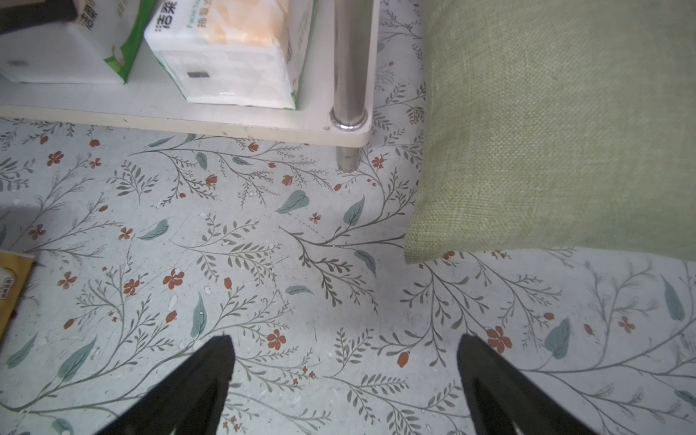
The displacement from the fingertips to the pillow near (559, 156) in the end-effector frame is 120 mm to the right, 53 mm up and 74 mm forward.
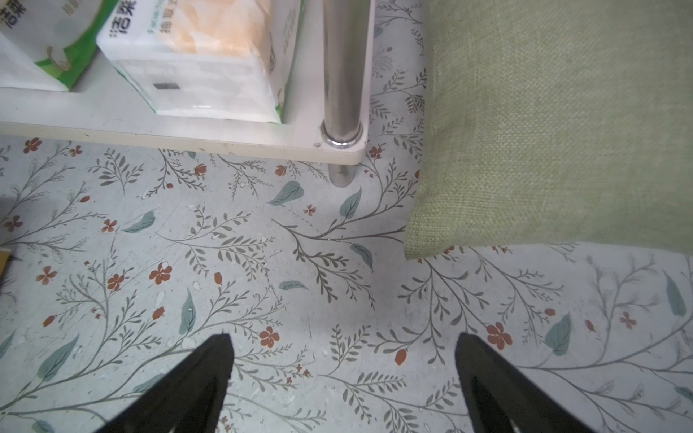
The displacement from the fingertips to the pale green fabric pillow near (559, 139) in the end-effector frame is 113 mm to the right, 63 mm up and 69 mm forward.
